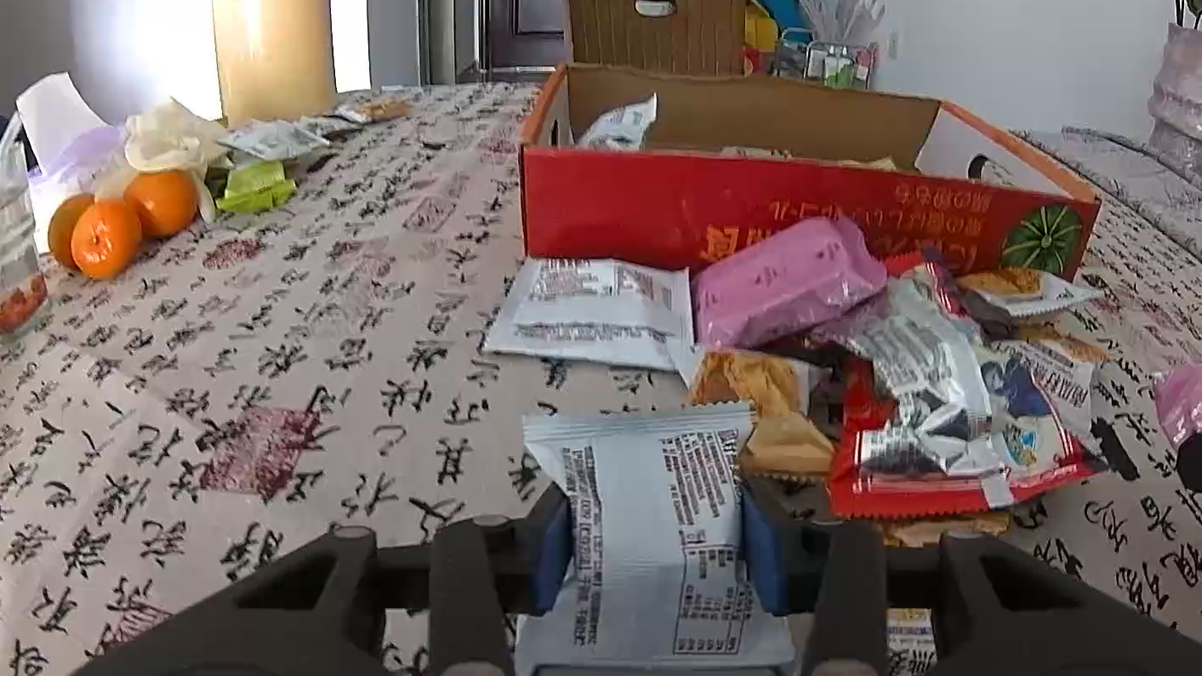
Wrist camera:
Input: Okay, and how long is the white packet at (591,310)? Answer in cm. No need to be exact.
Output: 8 cm
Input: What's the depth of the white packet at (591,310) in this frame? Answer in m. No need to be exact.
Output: 0.27 m
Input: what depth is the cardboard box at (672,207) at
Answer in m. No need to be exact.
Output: 0.29 m
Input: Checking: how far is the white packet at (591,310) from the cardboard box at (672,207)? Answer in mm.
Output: 65 mm
